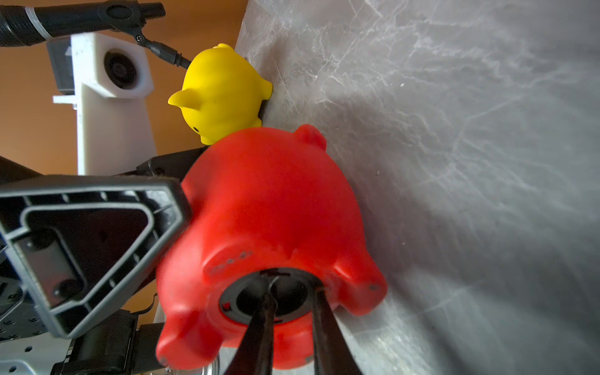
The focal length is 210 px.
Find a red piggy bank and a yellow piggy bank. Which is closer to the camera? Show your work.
Red piggy bank: at (267, 189), depth: about 7.8 cm
Yellow piggy bank: at (222, 95), depth: about 24.7 cm
Compare the depths: 7.8 < 24.7
Closer to the camera: red piggy bank
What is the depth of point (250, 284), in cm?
8.4
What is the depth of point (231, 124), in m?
0.263
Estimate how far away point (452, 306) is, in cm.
8.8
